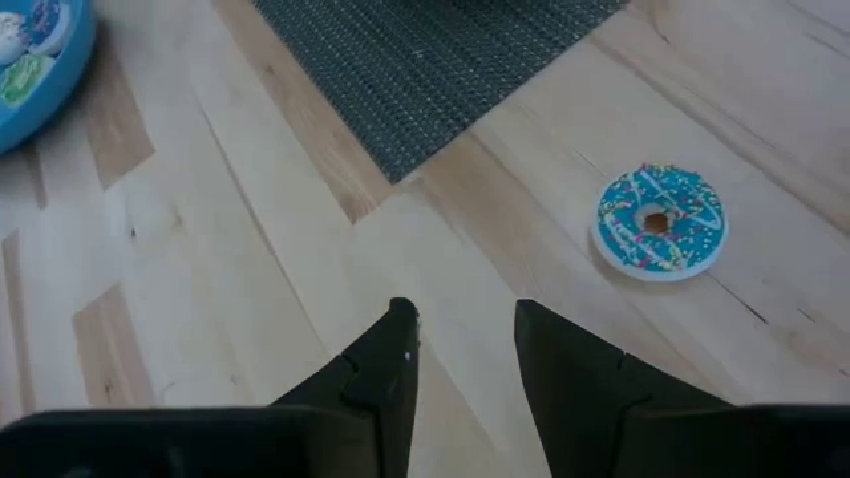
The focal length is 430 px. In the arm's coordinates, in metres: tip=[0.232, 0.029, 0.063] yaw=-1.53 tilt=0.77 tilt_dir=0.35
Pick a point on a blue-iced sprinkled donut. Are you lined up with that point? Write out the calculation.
Blue-iced sprinkled donut: at (659, 227)
Going straight down, the gripper lands at: (505, 350)
Offset right in the image ≈ 0.065 m
Offset up in the image ≈ 0.044 m
Image right, in the arm's axes = (cos(yaw), sin(yaw)) = (cos(-1.53), sin(-1.53)) = (0.041, -0.999)
Image up, in the arm's axes = (-sin(yaw), cos(yaw)) = (0.999, 0.041)
Move = offset right * image right + offset up * image up = 0.065 * (0.041, -0.999) + 0.044 * (0.999, 0.041) = (0.047, -0.063) m
Goal = tip + move = (0.232, 0.029) + (0.047, -0.063) = (0.279, -0.034) m
Distance to move = sqrt(0.047^2 + (-0.063)^2) = 0.079 m
Lined up (within 0.02 m)? 0.079 >= 0.02, so no
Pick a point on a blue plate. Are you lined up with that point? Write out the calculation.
Blue plate: at (21, 120)
Going straight down, the gripper lands at: (505, 350)
Offset right in the image ≈ -0.329 m
Offset up in the image ≈ 0.168 m
Image right, in the arm's axes = (cos(yaw), sin(yaw)) = (cos(-1.53), sin(-1.53)) = (0.041, -0.999)
Image up, in the arm's axes = (-sin(yaw), cos(yaw)) = (0.999, 0.041)
Move = offset right * image right + offset up * image up = -0.329 * (0.041, -0.999) + 0.168 * (0.999, 0.041) = (0.154, 0.336) m
Goal = tip + move = (0.232, 0.029) + (0.154, 0.336) = (0.386, 0.365) m
Distance to move = sqrt(0.154^2 + 0.336^2) = 0.370 m
Lined up (within 0.02 m)? 0.370 >= 0.02, so no
